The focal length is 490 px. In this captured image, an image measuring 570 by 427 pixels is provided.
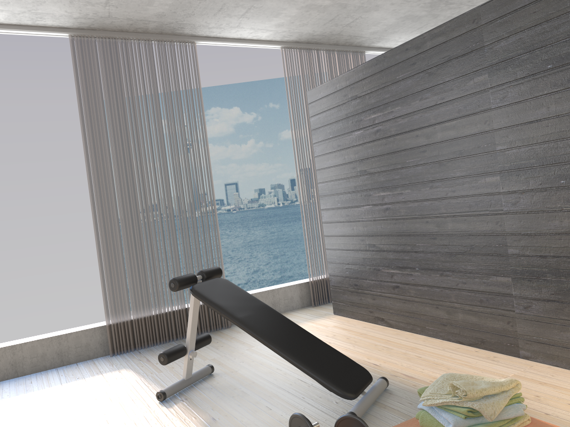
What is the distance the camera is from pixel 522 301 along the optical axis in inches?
115

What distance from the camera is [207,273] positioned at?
3.13m

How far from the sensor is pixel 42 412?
10.0 ft

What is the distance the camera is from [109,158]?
424 cm

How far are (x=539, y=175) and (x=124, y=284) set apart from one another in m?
3.28

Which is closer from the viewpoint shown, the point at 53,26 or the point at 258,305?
the point at 258,305

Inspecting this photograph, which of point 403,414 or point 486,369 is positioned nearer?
point 403,414

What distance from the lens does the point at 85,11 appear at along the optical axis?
380 cm

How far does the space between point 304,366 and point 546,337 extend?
1422 mm

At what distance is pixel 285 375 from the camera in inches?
126

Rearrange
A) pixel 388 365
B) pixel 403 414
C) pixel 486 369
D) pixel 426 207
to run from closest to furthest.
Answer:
pixel 403 414, pixel 486 369, pixel 388 365, pixel 426 207

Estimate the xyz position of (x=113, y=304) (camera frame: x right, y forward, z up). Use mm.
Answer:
(-1459, 4195, -773)

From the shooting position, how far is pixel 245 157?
3390 cm

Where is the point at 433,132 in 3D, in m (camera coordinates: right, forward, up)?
(1.02, 3.38, 0.56)

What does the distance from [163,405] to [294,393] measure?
0.79 m

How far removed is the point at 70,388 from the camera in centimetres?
346

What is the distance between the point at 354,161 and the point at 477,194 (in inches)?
50.1

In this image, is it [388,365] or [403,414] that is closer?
[403,414]

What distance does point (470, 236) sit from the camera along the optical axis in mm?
3211

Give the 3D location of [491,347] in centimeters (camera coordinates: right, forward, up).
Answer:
(132, 317, -86)

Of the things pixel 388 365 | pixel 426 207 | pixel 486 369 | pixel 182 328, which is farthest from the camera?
pixel 182 328

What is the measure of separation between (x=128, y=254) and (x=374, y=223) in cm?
212

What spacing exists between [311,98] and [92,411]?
314 centimetres
